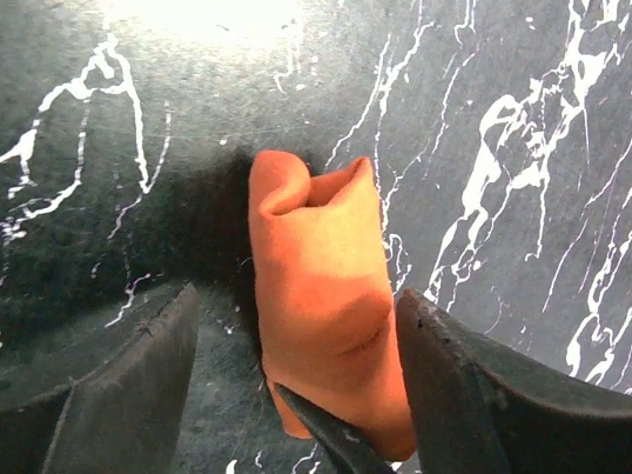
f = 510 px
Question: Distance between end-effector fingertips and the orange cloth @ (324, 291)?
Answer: 0.4 in

